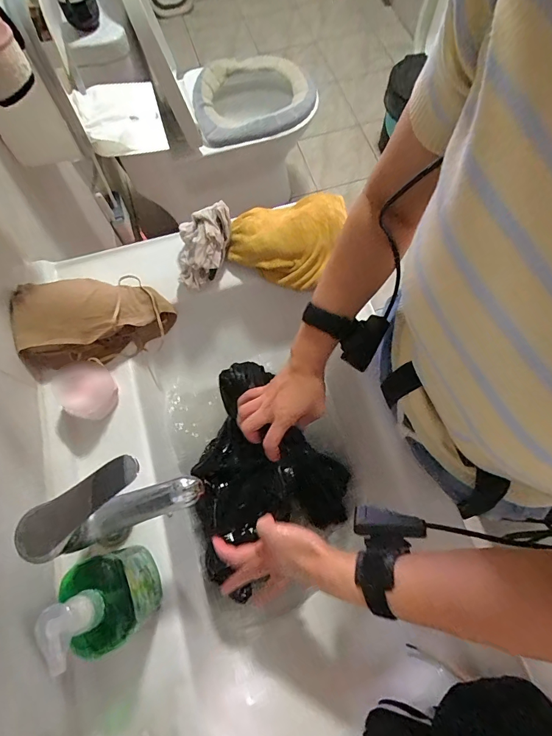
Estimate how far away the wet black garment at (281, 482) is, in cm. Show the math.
Edge pixels: (224, 369), (224, 581)
True size ≈ 30.3 cm
Size in the image = 581 − 369 = 212 px
Focal length ≈ 380 px
Depth = focal length × true size ÷ size in the image = 380 × 30.3 ÷ 212 = 54.3 cm
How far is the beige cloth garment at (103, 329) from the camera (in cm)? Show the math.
Edge pixels: (14, 345), (174, 307)
True size ≈ 23.4 cm
Size in the image = √((174 − 14)² + (345 − 307)²) = 164 px
Depth = focal length × true size ÷ size in the image = 380 × 23.4 ÷ 164 = 54.2 cm
